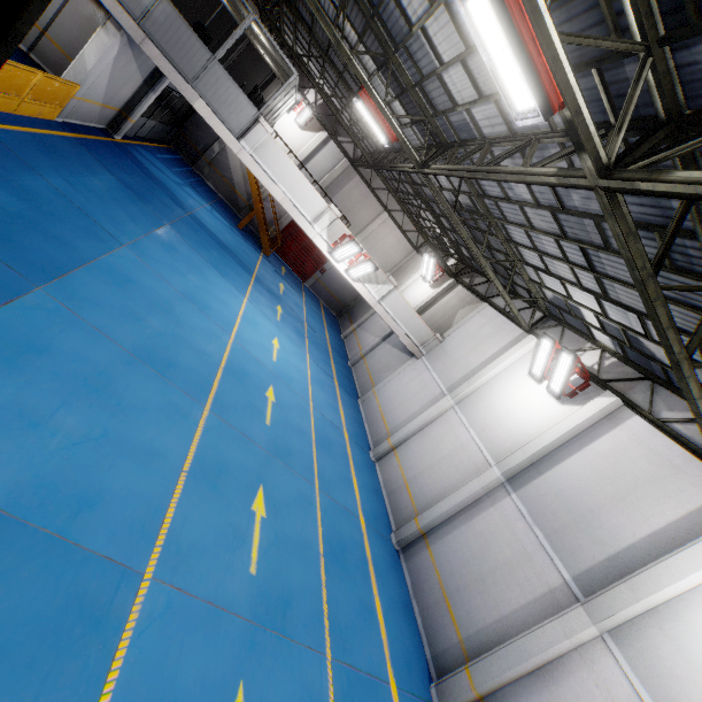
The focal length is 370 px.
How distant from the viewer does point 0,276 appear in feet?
21.3

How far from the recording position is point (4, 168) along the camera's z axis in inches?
334

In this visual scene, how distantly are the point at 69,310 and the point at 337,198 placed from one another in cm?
2133

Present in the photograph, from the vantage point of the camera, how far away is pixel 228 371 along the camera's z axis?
10669mm

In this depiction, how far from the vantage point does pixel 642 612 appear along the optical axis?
744 centimetres

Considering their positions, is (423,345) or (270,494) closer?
(270,494)

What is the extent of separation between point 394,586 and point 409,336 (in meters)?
10.4

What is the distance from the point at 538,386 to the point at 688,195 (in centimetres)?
980

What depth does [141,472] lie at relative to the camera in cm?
626

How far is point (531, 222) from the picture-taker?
10176mm

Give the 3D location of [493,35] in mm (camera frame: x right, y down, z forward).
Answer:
(1514, -3361, 3872)

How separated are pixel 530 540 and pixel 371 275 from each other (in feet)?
36.1

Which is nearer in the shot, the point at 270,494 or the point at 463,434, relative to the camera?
the point at 270,494

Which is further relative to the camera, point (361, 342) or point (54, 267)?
point (361, 342)

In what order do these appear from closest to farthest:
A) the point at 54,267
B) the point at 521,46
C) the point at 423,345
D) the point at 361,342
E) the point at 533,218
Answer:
the point at 521,46 → the point at 54,267 → the point at 533,218 → the point at 423,345 → the point at 361,342

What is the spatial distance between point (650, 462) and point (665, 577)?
262cm

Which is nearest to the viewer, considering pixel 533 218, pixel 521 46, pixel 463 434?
pixel 521 46

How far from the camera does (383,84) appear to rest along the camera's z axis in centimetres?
1220

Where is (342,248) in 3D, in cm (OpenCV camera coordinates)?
(-32, -410, 1464)

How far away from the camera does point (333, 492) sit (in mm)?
11067

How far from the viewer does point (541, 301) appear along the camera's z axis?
14087mm

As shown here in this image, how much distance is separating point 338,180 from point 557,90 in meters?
23.0

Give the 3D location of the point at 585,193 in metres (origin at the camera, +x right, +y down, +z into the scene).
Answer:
(4.59, -3.09, 7.20)
